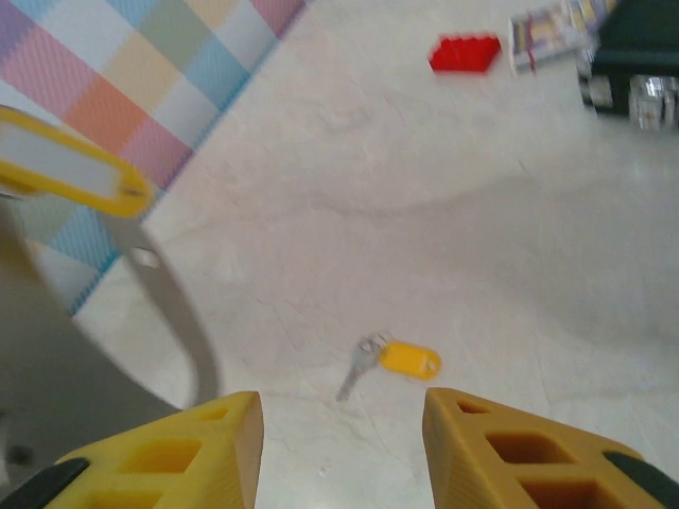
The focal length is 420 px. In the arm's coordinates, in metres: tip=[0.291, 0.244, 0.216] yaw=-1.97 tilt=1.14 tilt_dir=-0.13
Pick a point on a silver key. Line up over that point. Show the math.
Silver key: pixel (366, 352)
Where the gripper would land: (521, 491)
Gap right in the picture ≈ -0.094 m
Gap up in the picture ≈ 0.104 m
Picture right, in the arm's axes = (cos(yaw), sin(yaw)) = (cos(-1.97), sin(-1.97)) = (-0.389, -0.921)
Picture up, in the arm's axes = (-sin(yaw), cos(yaw)) = (0.921, -0.389)
Move = gap right × picture right + gap up × picture up = -0.094 × (-0.389, -0.921) + 0.104 × (0.921, -0.389) = (0.132, 0.046) m
New position = tip + move = (0.291, 0.244) + (0.132, 0.046) = (0.423, 0.290) m
Distance to move = √(0.132² + 0.046²) = 0.140 m
Lined up to begin with (within 0.02 m)? 0.140 ≥ 0.02, so no
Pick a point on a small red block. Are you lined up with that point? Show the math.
Small red block: pixel (460, 53)
Where the gripper would land: (521, 491)
Gap right in the picture ≈ 0.042 m (as if seen from straight overhead; perspective puts the point's pixel left of the landing spot)
Gap up in the picture ≈ 0.376 m
Picture right, in the arm's axes = (cos(yaw), sin(yaw)) = (cos(-1.97), sin(-1.97)) = (-0.389, -0.921)
Picture up, in the arm's axes = (-sin(yaw), cos(yaw)) = (0.921, -0.389)
Move = gap right × picture right + gap up × picture up = 0.042 × (-0.389, -0.921) + 0.376 × (0.921, -0.389) = (0.330, -0.185) m
New position = tip + move = (0.291, 0.244) + (0.330, -0.185) = (0.621, 0.059) m
Distance to move = √(0.330² + (-0.185)²) = 0.378 m
Lined up (within 0.02 m)? 0.378 ≥ 0.02, so no
